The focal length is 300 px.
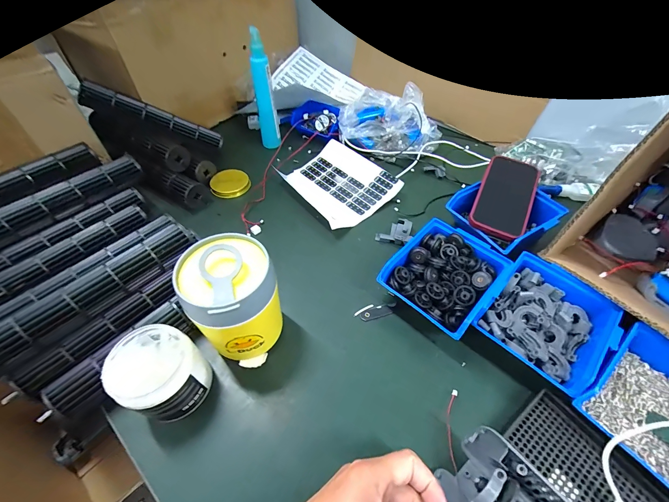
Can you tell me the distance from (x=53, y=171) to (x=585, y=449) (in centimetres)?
78.3

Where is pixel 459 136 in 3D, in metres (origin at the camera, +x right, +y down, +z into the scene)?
(0.292, -0.268, 0.694)

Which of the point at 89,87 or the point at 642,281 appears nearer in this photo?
the point at 642,281

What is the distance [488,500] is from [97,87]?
2.623ft

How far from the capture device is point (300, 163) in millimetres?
621

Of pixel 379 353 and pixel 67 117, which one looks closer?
pixel 379 353

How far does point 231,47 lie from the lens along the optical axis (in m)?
0.664

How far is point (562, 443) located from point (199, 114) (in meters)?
0.803

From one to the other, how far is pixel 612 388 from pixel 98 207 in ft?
2.371

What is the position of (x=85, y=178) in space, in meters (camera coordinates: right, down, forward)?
(-0.374, -0.109, 0.446)

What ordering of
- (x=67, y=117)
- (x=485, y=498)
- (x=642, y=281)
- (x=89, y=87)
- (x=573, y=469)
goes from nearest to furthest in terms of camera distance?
(x=485, y=498) → (x=573, y=469) → (x=642, y=281) → (x=89, y=87) → (x=67, y=117)

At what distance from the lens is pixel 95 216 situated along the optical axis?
459 millimetres

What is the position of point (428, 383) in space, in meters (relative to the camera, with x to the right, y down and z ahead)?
(0.109, 0.154, 0.345)

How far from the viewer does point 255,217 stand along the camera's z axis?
51.5 centimetres

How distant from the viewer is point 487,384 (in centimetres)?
33.8

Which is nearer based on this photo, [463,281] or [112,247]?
[463,281]

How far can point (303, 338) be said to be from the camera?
0.368 metres

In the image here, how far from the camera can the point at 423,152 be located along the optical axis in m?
0.610

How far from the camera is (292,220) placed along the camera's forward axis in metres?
0.524

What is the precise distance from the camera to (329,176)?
58.8cm

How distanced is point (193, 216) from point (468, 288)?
44.3cm

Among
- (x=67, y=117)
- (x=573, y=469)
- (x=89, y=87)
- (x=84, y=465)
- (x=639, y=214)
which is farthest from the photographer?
(x=84, y=465)

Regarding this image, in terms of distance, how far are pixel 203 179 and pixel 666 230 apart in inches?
28.62
